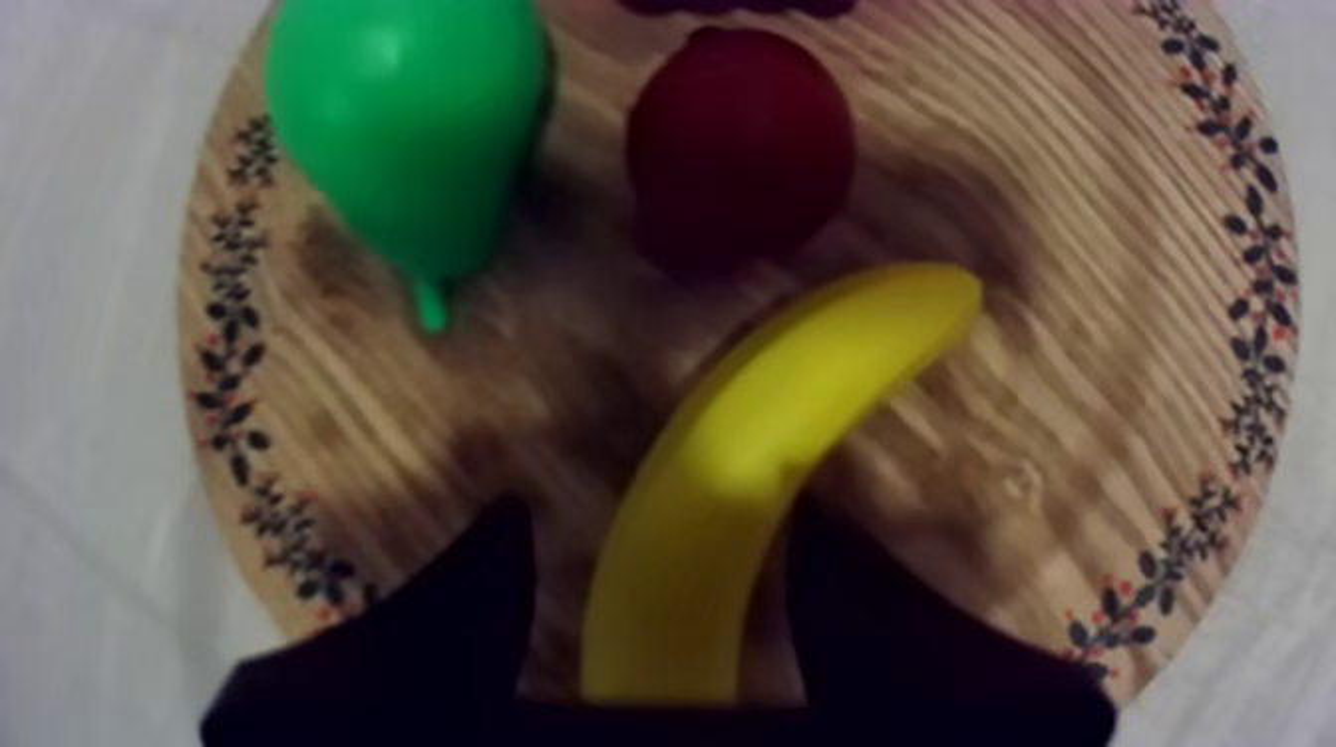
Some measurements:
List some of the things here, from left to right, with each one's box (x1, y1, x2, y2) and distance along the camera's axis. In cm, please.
1. round wooden plate: [179, 0, 1298, 699], 17.0 cm
2. green pear: [266, 0, 551, 330], 14.0 cm
3. yellow banana: [583, 264, 982, 705], 14.4 cm
4. dark red apple: [626, 28, 857, 270], 14.1 cm

